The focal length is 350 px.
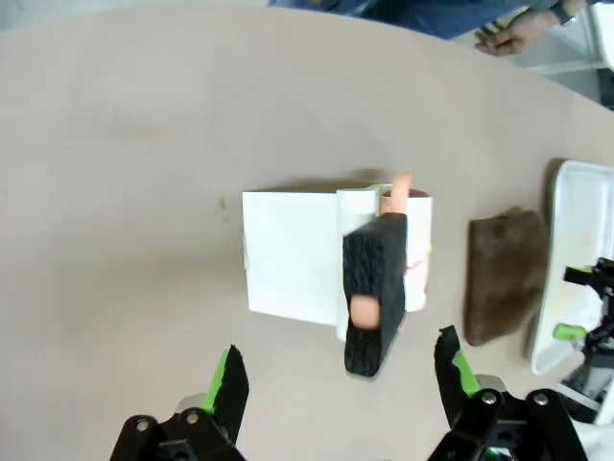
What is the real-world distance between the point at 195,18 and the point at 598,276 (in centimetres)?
51.2

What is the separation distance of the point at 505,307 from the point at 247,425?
35.6 cm

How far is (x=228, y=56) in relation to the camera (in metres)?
0.254

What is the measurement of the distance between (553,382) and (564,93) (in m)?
0.590

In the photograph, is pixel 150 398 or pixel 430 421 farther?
pixel 430 421

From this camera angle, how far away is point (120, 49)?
22.0 cm

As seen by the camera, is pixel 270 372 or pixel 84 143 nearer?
pixel 84 143

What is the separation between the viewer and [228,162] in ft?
0.893

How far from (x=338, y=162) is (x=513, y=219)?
26.2 centimetres

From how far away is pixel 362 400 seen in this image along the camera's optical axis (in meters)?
0.372

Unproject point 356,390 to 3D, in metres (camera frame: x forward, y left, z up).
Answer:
(0.365, -0.056, -0.174)

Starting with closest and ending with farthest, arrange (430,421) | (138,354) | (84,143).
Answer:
(84,143)
(138,354)
(430,421)

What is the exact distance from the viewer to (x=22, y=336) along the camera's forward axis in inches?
8.95

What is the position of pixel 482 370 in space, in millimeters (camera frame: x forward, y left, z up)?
(451, -262, -201)

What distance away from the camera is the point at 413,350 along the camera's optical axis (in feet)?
1.264

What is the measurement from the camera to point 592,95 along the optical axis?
6.875ft

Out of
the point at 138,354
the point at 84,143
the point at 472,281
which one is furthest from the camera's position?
the point at 472,281

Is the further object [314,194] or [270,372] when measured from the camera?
[270,372]

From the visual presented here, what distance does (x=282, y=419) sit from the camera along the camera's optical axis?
0.337m

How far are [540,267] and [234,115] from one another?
44.6 centimetres

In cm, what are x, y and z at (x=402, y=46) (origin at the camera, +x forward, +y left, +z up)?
(30.8, -9.6, 19.1)

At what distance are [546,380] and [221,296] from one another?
0.682 m

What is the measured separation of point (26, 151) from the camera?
0.681 feet
